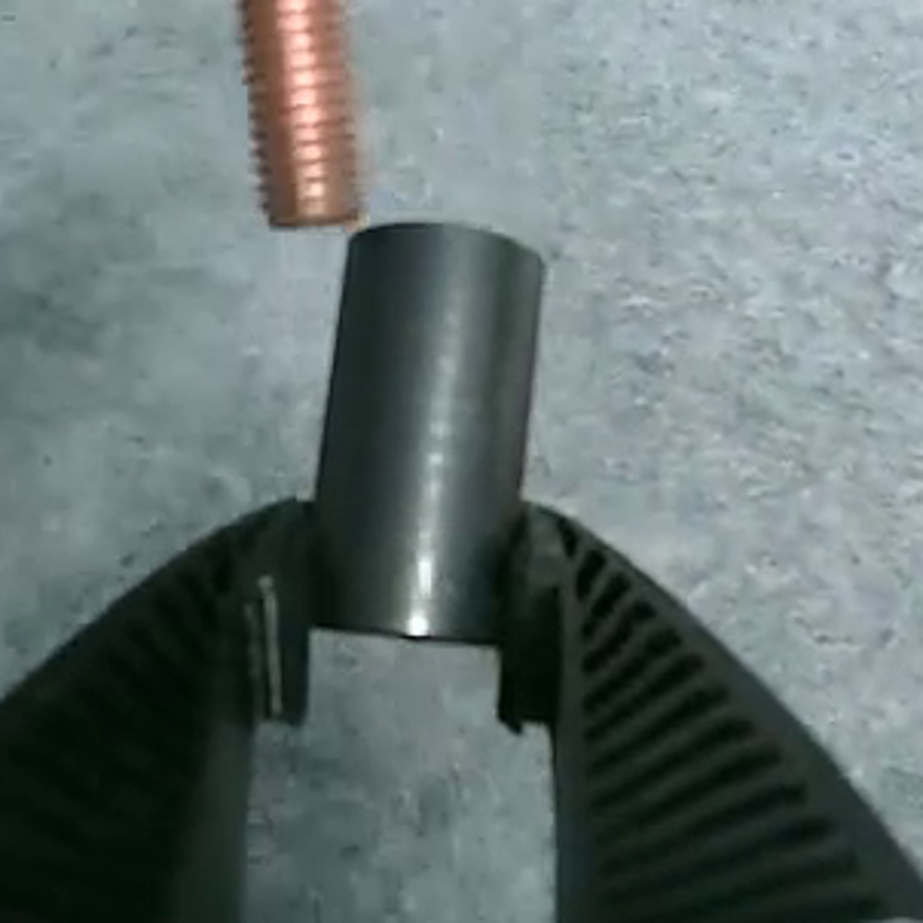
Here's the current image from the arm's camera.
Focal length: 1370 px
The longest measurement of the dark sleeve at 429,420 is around 0.039 metres.
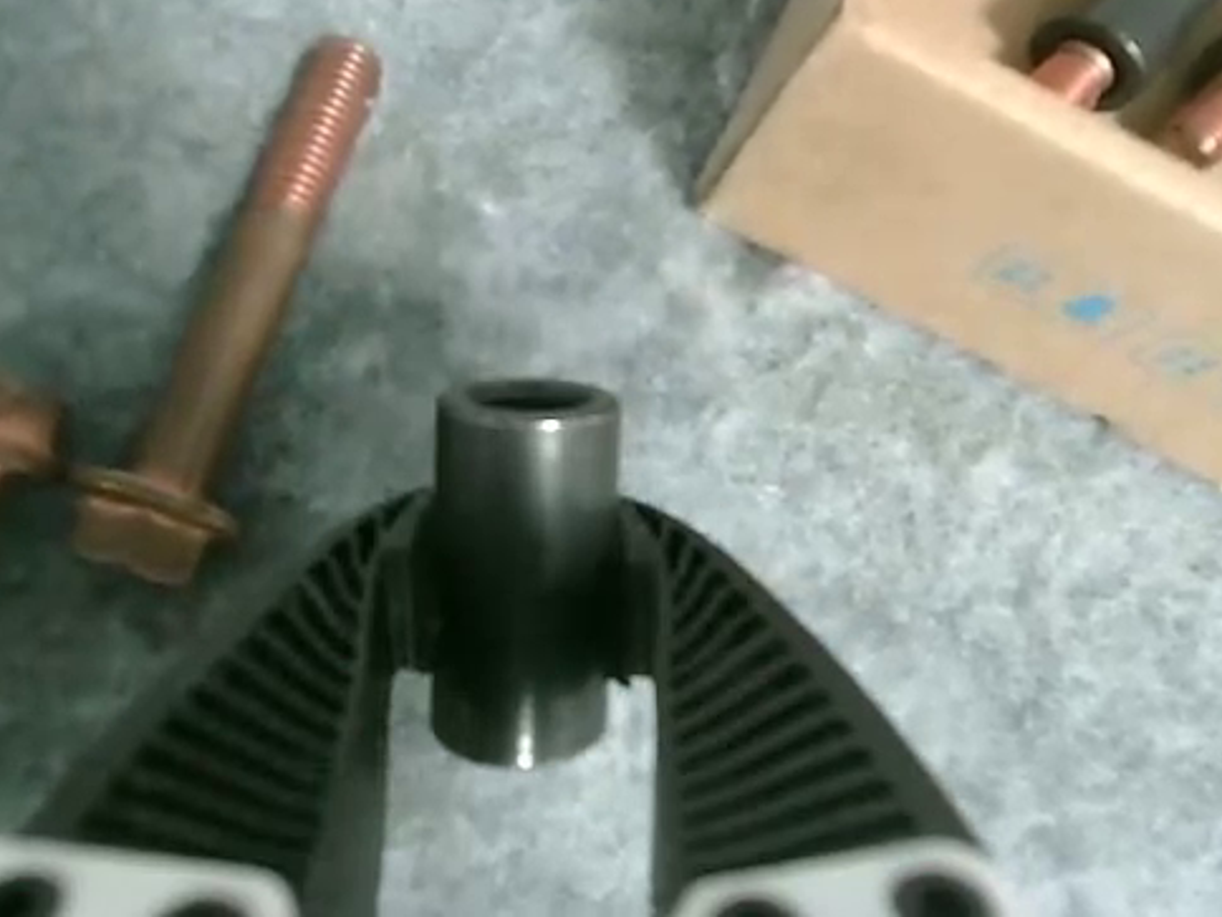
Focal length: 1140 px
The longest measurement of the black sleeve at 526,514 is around 0.038 metres.
